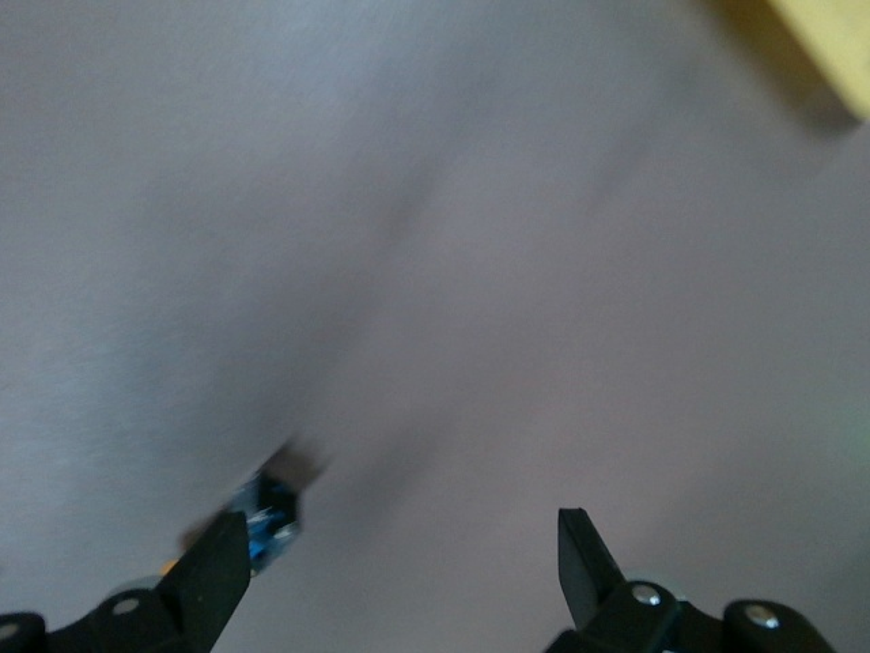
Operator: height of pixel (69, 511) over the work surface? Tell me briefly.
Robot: Measured up from the work surface, pixel (69, 511) is at 0.0 cm.
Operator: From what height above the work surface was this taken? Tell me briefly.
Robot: The lens's height over the work surface is 25.9 cm.
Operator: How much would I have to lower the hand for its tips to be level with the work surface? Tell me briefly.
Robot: The fingertips are 12.9 cm off the work surface.
